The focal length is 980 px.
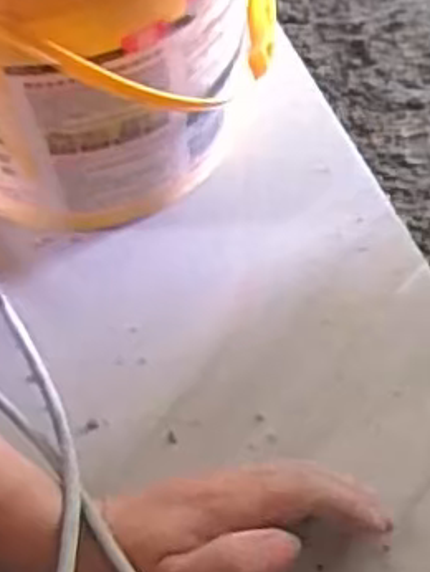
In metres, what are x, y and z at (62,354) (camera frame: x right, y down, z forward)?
(-0.090, 0.040, 0.576)

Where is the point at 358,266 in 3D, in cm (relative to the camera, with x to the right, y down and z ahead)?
(8.8, -1.2, 60.1)

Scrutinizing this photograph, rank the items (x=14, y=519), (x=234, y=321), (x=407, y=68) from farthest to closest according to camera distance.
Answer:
(x=407, y=68) > (x=234, y=321) > (x=14, y=519)

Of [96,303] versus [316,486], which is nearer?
[316,486]

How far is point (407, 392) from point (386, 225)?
0.369ft

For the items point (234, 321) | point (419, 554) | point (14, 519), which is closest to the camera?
point (14, 519)

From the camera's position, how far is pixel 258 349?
57.4 cm

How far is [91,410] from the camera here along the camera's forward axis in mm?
558

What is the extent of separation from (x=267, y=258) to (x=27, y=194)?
15.1 centimetres

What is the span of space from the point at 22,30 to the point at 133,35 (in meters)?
0.062

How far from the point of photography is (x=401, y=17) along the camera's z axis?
0.810 m

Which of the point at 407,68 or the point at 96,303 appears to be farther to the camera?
the point at 407,68

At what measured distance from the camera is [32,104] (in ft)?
1.652

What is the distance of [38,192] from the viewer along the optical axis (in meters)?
0.576

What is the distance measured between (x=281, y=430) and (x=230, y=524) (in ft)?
0.351

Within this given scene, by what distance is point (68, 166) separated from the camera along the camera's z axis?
1.808 ft

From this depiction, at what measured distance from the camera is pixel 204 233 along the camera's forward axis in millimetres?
616

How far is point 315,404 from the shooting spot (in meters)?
0.555

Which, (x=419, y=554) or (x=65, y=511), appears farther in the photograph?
(x=419, y=554)

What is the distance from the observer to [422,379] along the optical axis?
56.1 cm

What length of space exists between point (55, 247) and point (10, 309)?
0.056 meters

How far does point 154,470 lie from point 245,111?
0.247 m

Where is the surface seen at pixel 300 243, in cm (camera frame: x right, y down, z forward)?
(5.3, -2.6, 61.0)
